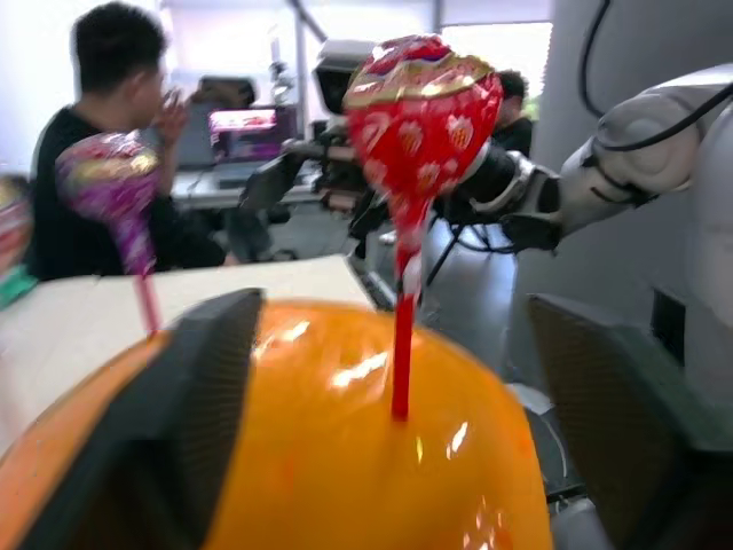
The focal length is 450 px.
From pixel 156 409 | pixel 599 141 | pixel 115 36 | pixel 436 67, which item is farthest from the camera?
pixel 115 36

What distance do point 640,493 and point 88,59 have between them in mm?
1101

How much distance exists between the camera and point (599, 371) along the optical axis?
0.251 ft

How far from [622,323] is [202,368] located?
0.234 feet

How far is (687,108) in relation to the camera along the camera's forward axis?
11.90 inches

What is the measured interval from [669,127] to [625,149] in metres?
0.03

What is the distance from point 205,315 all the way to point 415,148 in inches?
3.30

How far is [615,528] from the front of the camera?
74mm

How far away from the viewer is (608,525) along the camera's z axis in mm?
77

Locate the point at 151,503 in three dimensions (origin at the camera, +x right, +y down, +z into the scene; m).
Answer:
(-0.029, 0.031, 0.061)

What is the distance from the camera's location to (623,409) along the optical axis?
0.231ft

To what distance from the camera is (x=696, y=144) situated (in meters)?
0.31

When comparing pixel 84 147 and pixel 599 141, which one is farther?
pixel 599 141

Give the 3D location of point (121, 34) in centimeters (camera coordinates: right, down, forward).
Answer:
(-47.5, -47.4, 87.9)

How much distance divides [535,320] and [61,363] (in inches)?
22.74

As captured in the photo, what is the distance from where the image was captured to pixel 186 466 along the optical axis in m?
0.07

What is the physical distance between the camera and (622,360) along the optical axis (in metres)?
0.07

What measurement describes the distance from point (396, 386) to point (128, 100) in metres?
0.99

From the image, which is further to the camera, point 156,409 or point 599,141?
point 599,141

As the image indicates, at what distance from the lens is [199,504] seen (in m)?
0.07

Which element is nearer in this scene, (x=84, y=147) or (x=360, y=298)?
(x=84, y=147)

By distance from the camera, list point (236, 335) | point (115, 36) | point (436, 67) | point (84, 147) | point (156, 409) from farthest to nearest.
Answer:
point (115, 36) → point (84, 147) → point (436, 67) → point (236, 335) → point (156, 409)

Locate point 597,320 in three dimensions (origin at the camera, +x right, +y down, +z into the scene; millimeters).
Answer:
(42, 8, 80)
